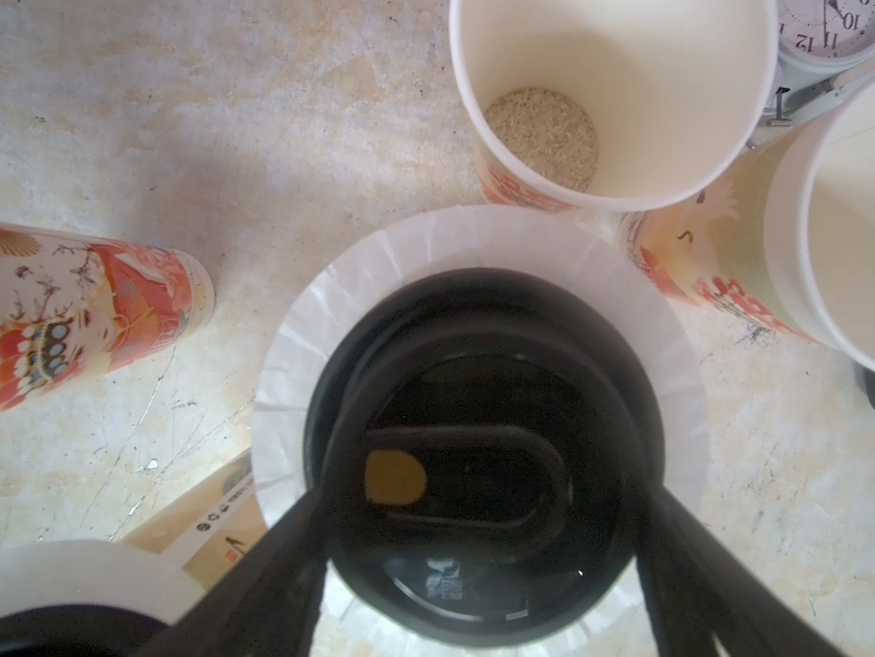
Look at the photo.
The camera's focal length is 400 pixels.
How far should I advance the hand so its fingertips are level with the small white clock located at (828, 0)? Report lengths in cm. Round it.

It's 22 centimetres.

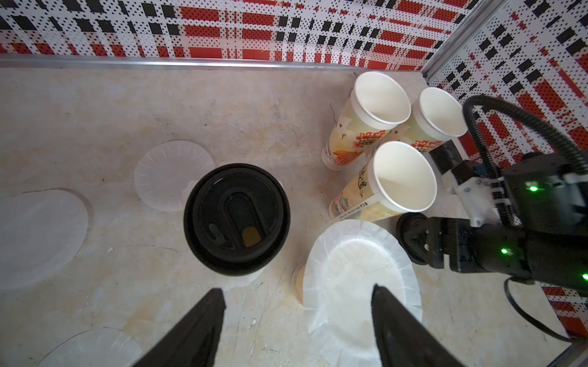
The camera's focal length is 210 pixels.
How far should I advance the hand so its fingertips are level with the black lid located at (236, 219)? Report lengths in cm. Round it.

It's 7 centimetres.

